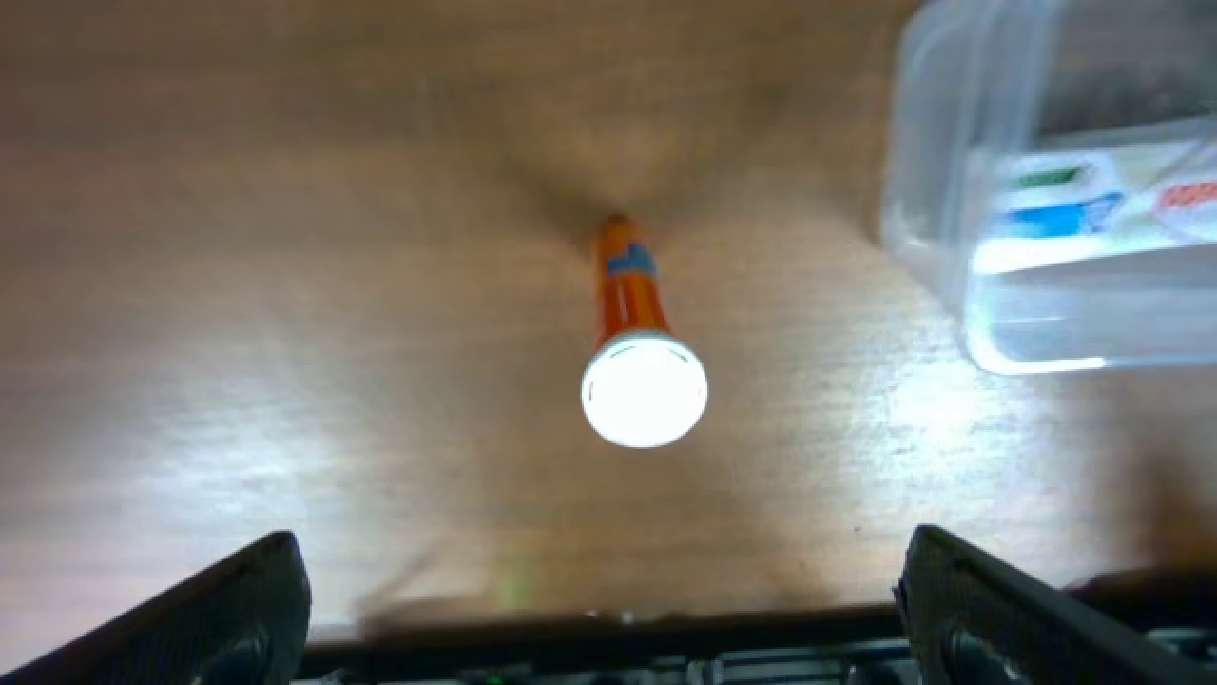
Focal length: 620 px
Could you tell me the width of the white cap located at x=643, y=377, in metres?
My estimate is 0.034 m.
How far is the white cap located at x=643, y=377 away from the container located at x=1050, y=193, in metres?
Somewhere around 0.206 m.
